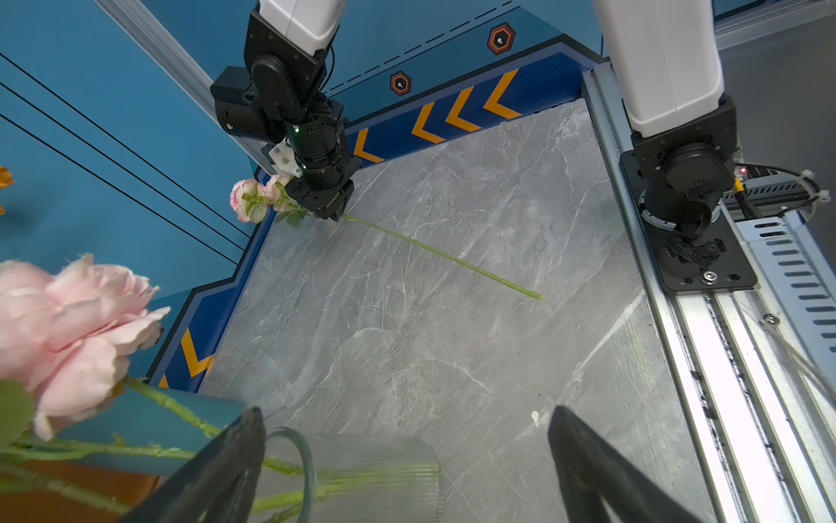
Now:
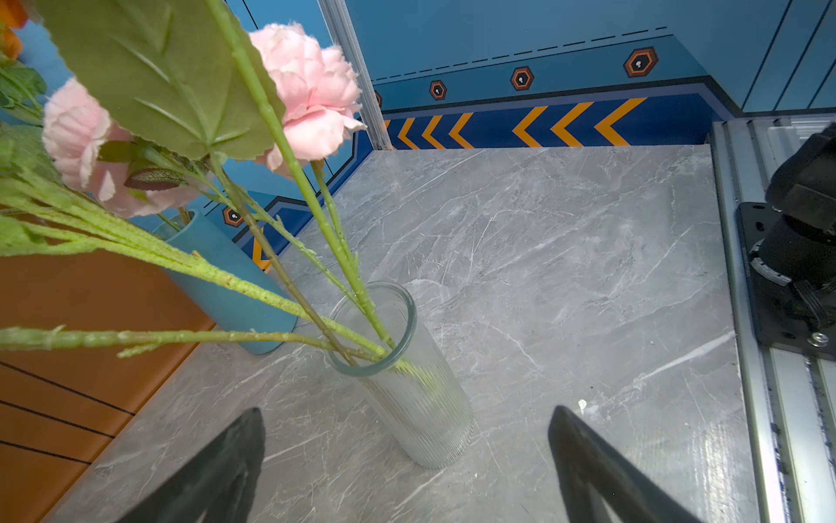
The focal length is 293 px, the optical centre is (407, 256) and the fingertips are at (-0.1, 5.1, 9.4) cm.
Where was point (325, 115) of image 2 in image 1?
[83, 350]
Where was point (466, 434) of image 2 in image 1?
[437, 492]
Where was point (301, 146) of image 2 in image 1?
[63, 406]
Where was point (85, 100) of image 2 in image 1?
out of view
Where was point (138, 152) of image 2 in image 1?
out of view
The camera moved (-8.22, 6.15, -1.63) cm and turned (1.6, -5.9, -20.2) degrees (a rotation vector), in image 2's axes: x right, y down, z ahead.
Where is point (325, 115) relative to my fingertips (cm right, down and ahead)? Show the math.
In image 1: (83, 350)
Lens distortion: small
Without the rotation = (83, 350) rotated by (-1.6, 5.9, 20.2) degrees = (130, 247)
Shift in x = 130 − 325 = -195 px
Pixels from centre = 130 − 407 = -277 px
Depth = (focal length × move right − pixels from centre × move ahead) ÷ shift = (293 × (-8.22) − (-277) × (-1.63)) ÷ (-195) = (-2408.46 − 451.51) ÷ (-195) = -2859.97 ÷ (-195) = 14.7 cm
Right of the camera ≈ -4.1 cm
Down from the camera ≈ -6.6 cm
Offset = (right, down, depth) − fingertips = (-4.1, -6.6, 14.7) − (-0.1, 5.1, 9.4) = (-4.0, -11.7, 5.3) cm
Between the fingers? no
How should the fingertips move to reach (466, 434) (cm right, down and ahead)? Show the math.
In image 1: (437, 492)
Lens distortion: small
Without the rotation = (437, 492) rotated by (-1.6, 5.9, 20.2) degrees = (381, 507)
Shift in x = 381 − 466 = -85 px
Pixels from centre = 381 − 407 = -26 px
Depth = (focal length × move right − pixels from centre × move ahead) ÷ shift = (293 × (-8.22) − (-26) × (-1.63)) ÷ (-85) = (-2408.46 − 42.38) ÷ (-85) = -2450.84 ÷ (-85) = 28.8 cm
Right of the camera ≈ 5.8 cm
Down from the camera ≈ 16.4 cm
Offset = (right, down, depth) − fingertips = (5.8, 16.4, 28.8) − (-0.1, 5.1, 9.4) = (5.9, 11.3, 19.4) cm
Between the fingers? no
